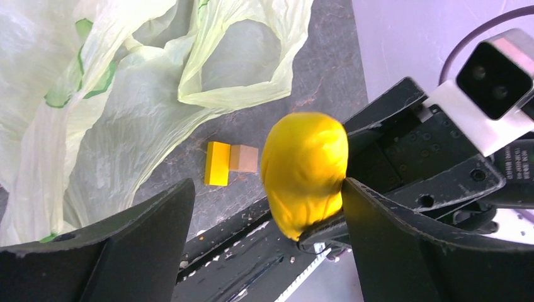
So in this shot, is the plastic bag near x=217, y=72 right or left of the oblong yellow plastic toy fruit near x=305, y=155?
left
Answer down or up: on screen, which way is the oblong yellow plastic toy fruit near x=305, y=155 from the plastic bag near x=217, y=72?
down
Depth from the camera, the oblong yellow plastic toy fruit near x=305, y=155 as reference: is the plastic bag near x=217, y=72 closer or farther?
farther
